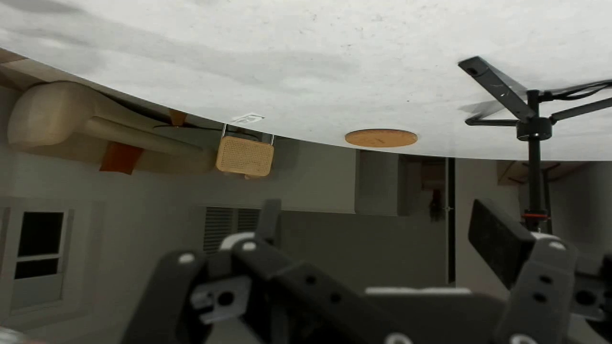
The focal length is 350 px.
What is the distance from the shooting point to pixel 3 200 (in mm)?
3884

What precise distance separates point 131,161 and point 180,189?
98.5 centimetres

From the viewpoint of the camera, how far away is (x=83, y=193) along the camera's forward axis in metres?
4.557

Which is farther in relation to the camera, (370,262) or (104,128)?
(370,262)

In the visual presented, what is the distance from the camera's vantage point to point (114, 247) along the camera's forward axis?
4.779 meters

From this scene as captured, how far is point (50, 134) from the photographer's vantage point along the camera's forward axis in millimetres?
3102

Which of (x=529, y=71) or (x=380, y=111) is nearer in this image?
(x=529, y=71)

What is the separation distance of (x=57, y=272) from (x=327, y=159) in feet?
13.638

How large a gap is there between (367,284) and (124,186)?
14.094 ft

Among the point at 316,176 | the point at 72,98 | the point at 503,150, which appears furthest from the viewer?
the point at 316,176

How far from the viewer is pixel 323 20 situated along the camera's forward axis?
0.380 metres

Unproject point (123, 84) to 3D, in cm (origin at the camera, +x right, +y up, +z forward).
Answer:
(-32.3, 15.6, 61.6)

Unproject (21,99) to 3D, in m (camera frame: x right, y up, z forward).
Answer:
(-2.531, 0.657, 3.108)

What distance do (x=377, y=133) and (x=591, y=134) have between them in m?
0.503

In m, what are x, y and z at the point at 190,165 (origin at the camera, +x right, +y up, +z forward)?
(-1.612, 0.113, 4.802)

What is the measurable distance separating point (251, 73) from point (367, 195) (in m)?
6.180

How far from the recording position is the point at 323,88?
0.595 meters

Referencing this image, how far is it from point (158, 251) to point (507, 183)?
5166 millimetres

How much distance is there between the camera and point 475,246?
0.514ft

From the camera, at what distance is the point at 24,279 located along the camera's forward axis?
411.3cm

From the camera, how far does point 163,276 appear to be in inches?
3.89

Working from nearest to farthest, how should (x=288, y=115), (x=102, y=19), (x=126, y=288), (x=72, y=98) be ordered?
(x=102, y=19), (x=288, y=115), (x=72, y=98), (x=126, y=288)

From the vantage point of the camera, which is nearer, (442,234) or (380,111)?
(380,111)
